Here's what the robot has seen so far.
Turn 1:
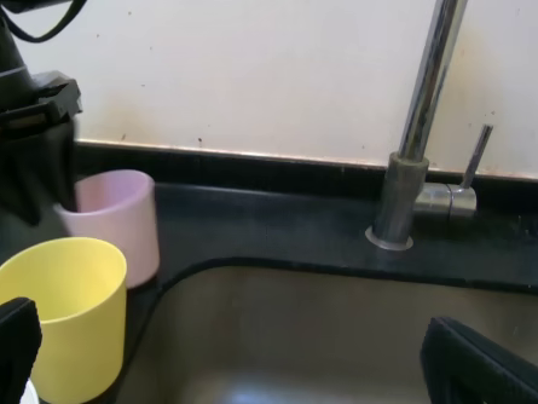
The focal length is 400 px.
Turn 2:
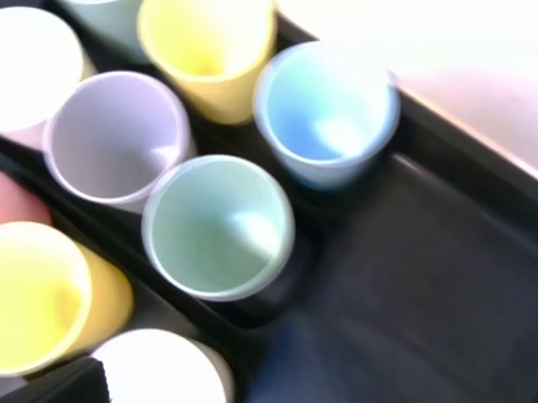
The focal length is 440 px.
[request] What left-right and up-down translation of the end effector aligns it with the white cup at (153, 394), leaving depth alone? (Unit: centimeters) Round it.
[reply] It needs 8 cm left and 9 cm down.
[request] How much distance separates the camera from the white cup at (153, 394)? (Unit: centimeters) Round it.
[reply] 21 cm from the camera.
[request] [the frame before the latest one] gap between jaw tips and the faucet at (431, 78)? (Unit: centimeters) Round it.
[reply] 34 cm from the fingertips.
